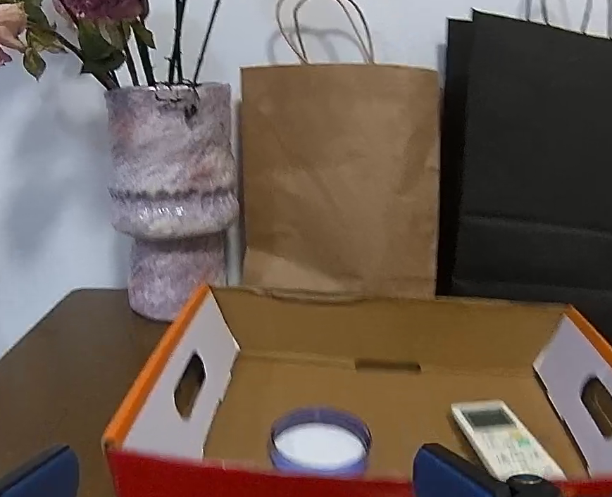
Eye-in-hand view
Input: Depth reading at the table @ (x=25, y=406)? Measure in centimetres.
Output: 36.8 cm
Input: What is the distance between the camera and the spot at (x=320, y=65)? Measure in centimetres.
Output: 52.0 cm
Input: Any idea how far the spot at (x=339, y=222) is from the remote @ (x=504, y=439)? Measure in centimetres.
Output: 28.2 cm
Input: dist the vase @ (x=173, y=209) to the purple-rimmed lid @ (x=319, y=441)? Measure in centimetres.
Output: 26.1 cm
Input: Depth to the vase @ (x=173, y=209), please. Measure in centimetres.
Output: 48.5 cm
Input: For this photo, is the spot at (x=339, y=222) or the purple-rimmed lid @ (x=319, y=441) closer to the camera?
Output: the purple-rimmed lid @ (x=319, y=441)
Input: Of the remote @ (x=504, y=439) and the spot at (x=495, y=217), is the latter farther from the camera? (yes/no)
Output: yes
